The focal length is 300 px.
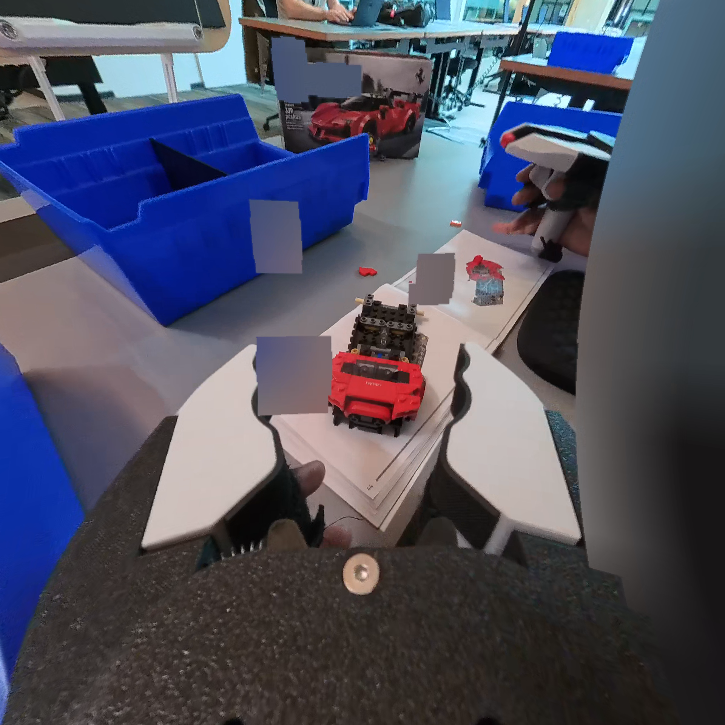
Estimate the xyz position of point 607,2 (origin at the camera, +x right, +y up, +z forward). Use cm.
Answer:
(318.1, 468.2, 395.1)

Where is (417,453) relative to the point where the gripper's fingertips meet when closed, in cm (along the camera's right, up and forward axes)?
(3.8, -7.1, 6.3)

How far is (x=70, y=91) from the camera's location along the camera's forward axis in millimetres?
2967

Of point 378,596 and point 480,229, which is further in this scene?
point 480,229

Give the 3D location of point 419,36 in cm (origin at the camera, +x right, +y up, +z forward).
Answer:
(43.5, 247.6, 231.3)

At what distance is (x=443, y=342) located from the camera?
27.4 cm

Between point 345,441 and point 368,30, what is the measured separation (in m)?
3.009

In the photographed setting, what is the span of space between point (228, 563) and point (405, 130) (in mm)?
715

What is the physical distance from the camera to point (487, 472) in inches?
2.76

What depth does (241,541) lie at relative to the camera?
0.066m

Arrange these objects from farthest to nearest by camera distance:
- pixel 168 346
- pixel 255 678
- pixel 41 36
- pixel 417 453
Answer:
1. pixel 41 36
2. pixel 168 346
3. pixel 417 453
4. pixel 255 678

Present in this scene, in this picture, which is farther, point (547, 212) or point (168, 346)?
point (547, 212)

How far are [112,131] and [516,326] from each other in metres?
0.462

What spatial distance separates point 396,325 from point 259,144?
36.3 centimetres

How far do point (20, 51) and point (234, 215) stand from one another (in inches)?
10.70

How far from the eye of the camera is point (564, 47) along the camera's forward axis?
1.275 meters

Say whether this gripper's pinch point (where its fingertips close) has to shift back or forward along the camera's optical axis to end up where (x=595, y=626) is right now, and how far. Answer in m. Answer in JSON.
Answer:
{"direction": "back", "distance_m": 0.098}

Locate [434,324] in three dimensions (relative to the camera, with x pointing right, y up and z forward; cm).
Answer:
(6.7, 3.6, 28.7)

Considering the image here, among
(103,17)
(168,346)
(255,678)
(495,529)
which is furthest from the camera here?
(103,17)

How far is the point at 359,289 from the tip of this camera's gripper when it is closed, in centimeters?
19.2

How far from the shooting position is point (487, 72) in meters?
4.307

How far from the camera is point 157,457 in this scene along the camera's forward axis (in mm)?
75

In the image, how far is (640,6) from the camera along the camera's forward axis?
418.8 centimetres

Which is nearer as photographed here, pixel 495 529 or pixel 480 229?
pixel 495 529

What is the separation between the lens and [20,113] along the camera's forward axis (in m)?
2.693

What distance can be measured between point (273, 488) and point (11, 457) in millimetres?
137

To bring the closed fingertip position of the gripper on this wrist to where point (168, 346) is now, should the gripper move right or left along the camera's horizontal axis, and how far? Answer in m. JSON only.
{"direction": "left", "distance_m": 0.162}
